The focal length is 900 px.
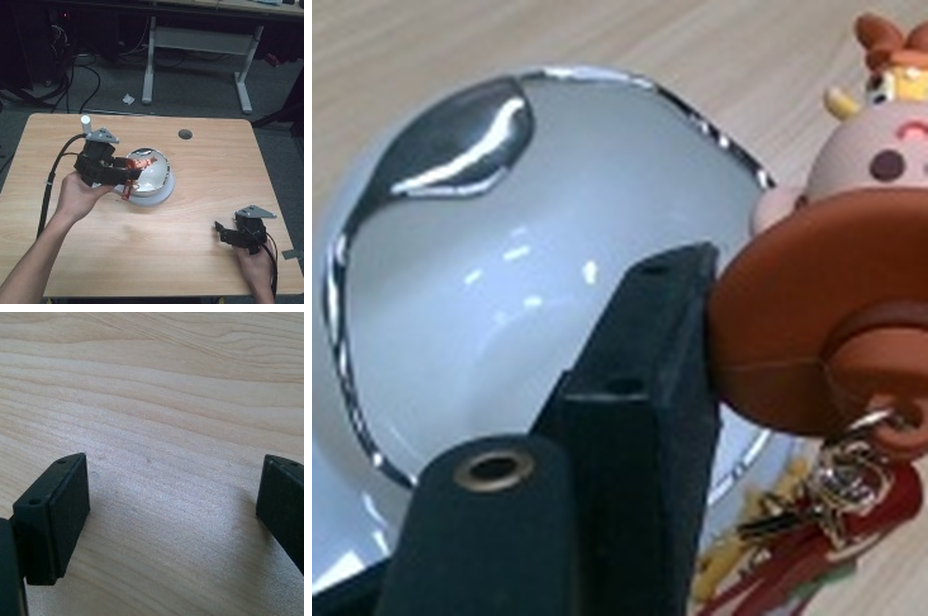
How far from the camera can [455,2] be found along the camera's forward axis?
16.32 inches

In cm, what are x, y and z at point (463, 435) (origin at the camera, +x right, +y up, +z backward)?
(-4.5, -3.8, -29.2)

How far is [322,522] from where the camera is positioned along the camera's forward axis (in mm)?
282

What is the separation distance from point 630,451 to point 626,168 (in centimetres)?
20.8

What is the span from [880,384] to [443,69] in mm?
340

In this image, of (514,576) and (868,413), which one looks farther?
(868,413)

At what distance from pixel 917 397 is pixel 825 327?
0.01m

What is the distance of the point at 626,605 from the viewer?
0.272 feet

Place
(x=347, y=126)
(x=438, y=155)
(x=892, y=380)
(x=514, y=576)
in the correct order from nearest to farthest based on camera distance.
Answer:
(x=514, y=576)
(x=892, y=380)
(x=438, y=155)
(x=347, y=126)

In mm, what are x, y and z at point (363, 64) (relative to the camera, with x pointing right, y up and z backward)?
(-102, 101, -392)

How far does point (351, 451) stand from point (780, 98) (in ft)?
0.83

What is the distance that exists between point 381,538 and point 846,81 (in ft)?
0.89

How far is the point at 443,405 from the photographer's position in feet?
0.95

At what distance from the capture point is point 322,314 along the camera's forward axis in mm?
210

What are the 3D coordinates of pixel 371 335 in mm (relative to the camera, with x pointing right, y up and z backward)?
(-65, -7, -264)

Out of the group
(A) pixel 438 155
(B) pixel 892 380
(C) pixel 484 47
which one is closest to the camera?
(B) pixel 892 380

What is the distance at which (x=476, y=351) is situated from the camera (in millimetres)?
300

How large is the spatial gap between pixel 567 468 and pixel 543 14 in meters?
0.37

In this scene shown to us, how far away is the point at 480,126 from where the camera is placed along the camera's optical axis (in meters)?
0.22

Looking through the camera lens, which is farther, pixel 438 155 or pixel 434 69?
pixel 434 69

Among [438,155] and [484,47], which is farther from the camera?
[484,47]

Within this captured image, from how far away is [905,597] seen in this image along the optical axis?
284mm

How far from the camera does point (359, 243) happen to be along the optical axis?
22.0 centimetres
